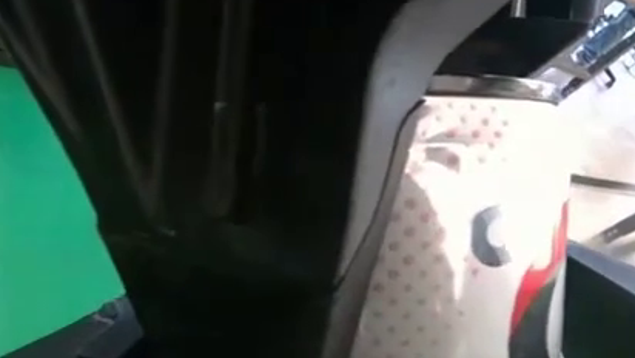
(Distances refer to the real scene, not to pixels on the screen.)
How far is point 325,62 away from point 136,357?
0.045m

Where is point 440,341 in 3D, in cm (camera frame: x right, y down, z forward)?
(1.7, 2.2, 6.7)

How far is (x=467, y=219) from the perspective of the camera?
0.223 ft

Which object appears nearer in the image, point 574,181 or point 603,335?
point 603,335

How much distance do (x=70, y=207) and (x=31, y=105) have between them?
0.398 ft

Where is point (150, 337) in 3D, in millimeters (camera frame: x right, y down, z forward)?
(-21, 20, 66)

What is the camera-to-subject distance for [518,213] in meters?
0.069

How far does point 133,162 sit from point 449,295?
43 millimetres

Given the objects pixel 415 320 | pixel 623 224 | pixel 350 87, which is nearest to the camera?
pixel 350 87

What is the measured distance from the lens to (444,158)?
6.8 centimetres

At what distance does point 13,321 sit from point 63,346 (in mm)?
415

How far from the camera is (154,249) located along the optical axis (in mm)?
58

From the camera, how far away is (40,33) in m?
0.048

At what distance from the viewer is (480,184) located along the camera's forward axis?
0.068 metres

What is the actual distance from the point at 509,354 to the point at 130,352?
5.1 cm

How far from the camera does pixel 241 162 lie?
0.170 ft

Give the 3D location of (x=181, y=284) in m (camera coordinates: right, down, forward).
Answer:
(-0.016, 0.012, 0.060)

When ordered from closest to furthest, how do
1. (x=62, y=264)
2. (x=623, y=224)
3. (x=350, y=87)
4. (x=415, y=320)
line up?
(x=350, y=87) → (x=415, y=320) → (x=62, y=264) → (x=623, y=224)

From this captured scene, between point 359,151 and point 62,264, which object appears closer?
point 359,151

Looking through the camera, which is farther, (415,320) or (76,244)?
(76,244)

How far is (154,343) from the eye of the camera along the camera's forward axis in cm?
6.6

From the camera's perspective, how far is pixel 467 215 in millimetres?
68
